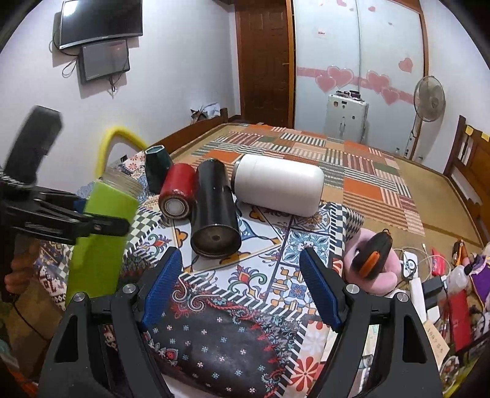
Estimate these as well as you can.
### If you use the red cup seen at (178,193) as a reference, is the white cup seen at (279,184) on the left or the right in the photo? Format: JSON
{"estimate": "right"}

### Looking at this image, is the white cup seen at (279,184) placed to the right or the left of the dark green cup seen at (157,170)? Format: JSON
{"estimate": "right"}

### When the dark green cup seen at (157,170) is moved over to the black cup seen at (213,205), does it end up farther from the camera or closer to it? Format: JSON
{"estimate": "closer"}

### To get the dark green cup seen at (157,170) over to the patchwork cloth seen at (233,294), would it have to move closer to the camera or farther from the camera? Format: JSON
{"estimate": "closer"}

### Suppose the fingers open to 200 millimeters. Is the white cup seen at (279,184) narrow enough to slip between them? Format: JSON
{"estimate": true}

### Down or up in the picture: which way must the patchwork cloth seen at (233,294) go to end up at the black cup seen at (213,205)? Format: JSON
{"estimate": "up"}

